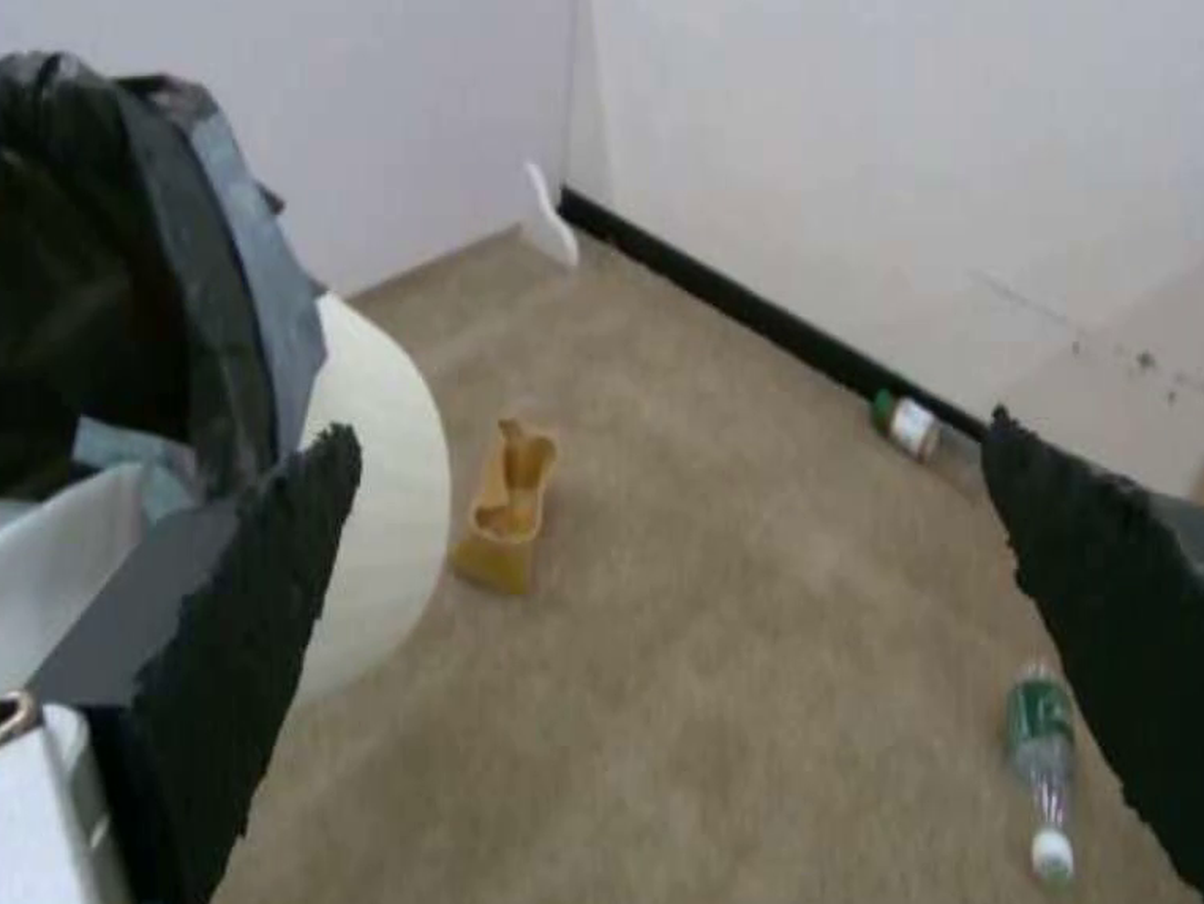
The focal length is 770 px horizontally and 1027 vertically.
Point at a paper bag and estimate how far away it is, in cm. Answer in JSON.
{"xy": [509, 501], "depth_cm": 86.1}
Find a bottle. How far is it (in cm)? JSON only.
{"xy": [1048, 773], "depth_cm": 73.2}
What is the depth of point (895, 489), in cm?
107.5
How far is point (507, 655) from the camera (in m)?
0.800
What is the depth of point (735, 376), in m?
1.219
